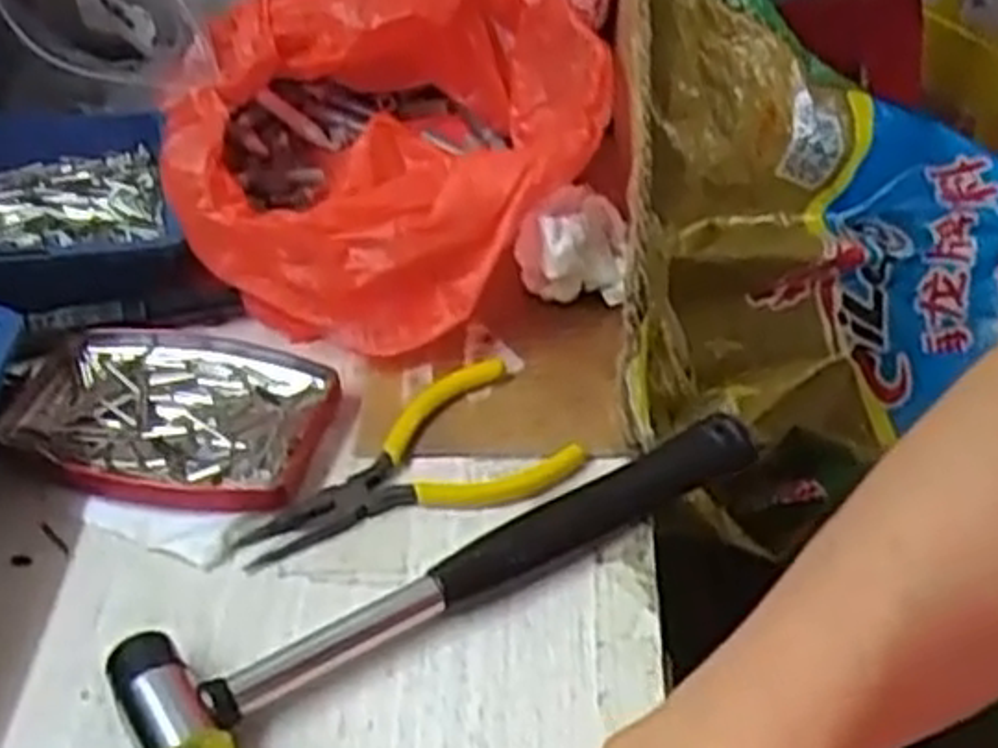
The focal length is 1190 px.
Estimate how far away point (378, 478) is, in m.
0.434
